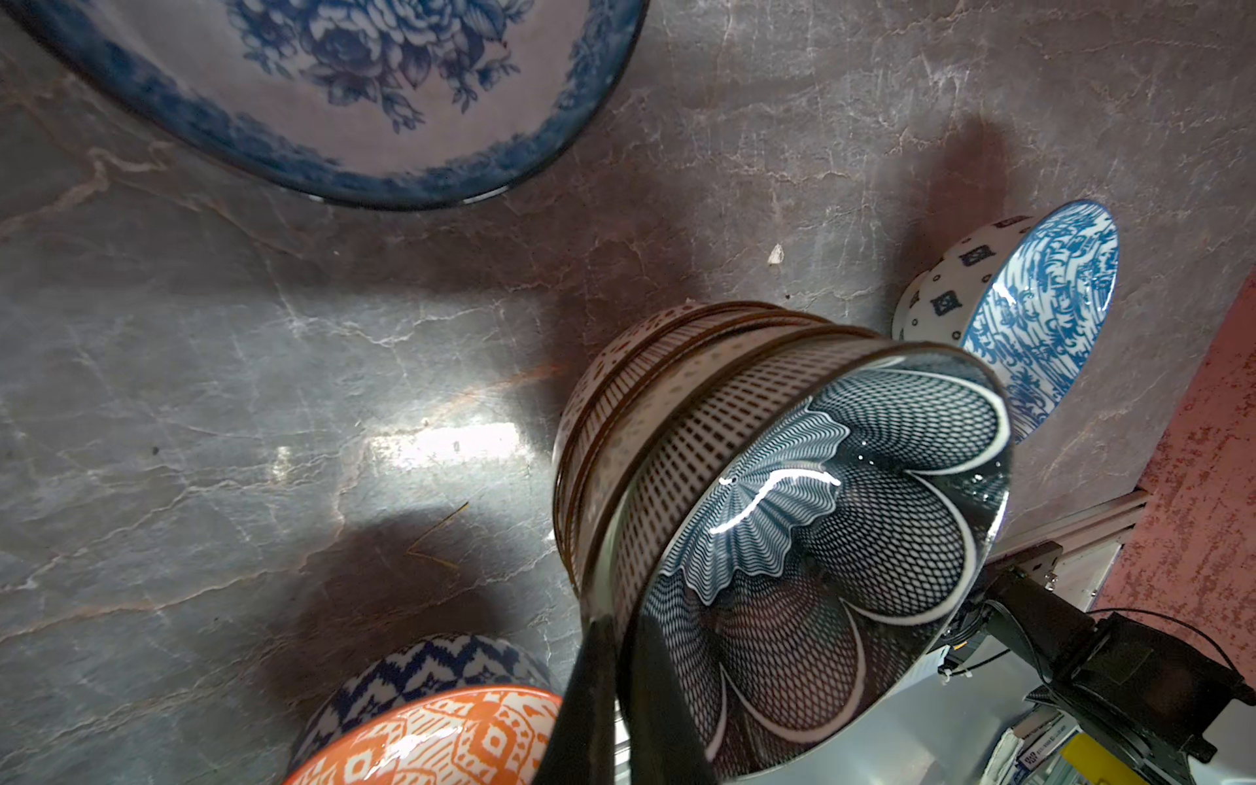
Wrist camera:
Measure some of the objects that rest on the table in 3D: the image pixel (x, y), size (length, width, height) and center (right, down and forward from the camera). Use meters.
blue zigzag patterned bowl: [434, 665]; [0.079, 0.019, 0.051]; [-0.076, 0.088, 0.167] m

